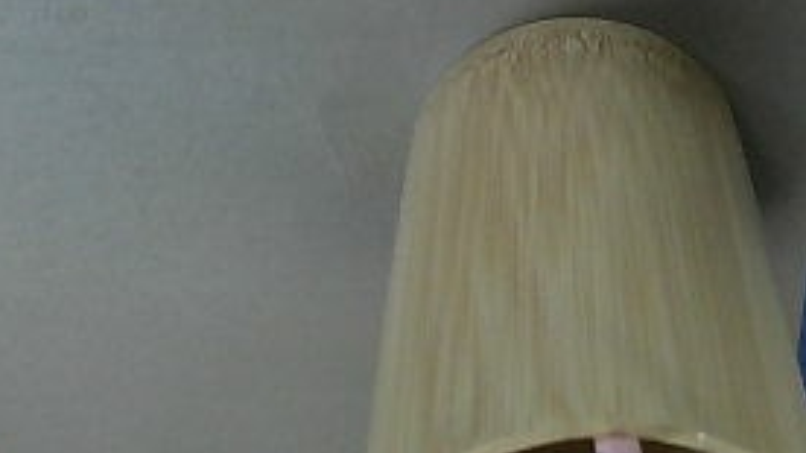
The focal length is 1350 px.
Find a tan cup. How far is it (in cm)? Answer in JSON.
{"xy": [579, 279], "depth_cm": 22.6}
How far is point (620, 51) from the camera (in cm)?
29.7
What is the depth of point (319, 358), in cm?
36.0
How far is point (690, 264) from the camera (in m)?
0.236
